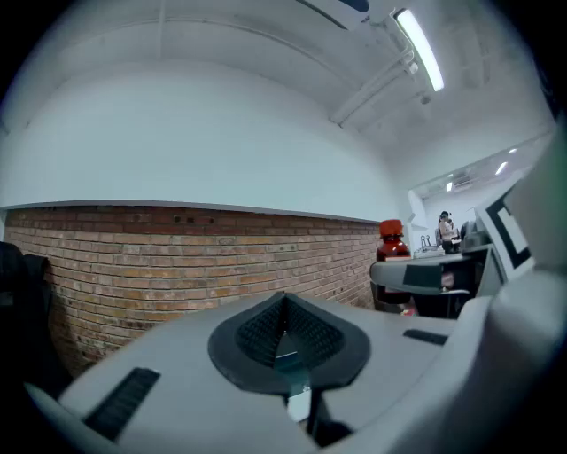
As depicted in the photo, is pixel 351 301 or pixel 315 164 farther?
pixel 351 301

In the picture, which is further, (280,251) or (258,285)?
(280,251)

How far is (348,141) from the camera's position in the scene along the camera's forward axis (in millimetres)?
1496

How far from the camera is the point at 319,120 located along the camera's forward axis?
125.2 cm

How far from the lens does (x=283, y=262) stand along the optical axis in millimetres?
886

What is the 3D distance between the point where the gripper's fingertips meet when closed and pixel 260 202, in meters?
0.660

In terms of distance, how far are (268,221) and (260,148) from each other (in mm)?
482

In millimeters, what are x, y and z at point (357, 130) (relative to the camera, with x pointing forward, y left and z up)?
(1903, -1303, 1713)

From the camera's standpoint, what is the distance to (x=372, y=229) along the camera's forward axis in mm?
1595

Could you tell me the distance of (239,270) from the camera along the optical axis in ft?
2.424

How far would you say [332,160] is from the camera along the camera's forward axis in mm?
1164

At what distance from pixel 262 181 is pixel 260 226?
0.937 ft

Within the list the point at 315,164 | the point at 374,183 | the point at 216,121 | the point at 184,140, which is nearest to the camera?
the point at 184,140

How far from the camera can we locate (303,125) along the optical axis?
1.065m

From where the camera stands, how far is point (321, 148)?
1116 mm

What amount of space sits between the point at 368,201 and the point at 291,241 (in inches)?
43.16

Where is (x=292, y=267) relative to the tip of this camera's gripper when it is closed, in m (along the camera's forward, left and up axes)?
(0.800, -0.052, -0.229)

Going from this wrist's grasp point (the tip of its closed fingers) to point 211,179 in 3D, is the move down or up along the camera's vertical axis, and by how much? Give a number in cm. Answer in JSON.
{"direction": "up", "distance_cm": 29.5}

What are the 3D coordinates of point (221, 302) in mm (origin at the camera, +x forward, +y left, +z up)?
(649, 347, -424)

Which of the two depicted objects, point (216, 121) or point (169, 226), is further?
point (216, 121)

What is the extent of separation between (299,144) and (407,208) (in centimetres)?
254.7

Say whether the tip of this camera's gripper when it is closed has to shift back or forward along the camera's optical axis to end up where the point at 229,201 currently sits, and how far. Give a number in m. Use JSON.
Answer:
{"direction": "forward", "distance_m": 0.535}

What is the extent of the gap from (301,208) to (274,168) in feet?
1.024

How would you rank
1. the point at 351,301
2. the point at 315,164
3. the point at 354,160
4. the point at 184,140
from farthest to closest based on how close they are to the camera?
the point at 354,160 → the point at 351,301 → the point at 315,164 → the point at 184,140

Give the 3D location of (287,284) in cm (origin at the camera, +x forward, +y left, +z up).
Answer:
(86.4, -2.3, -38.8)

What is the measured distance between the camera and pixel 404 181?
212.9 centimetres

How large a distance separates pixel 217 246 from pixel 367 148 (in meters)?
2.527
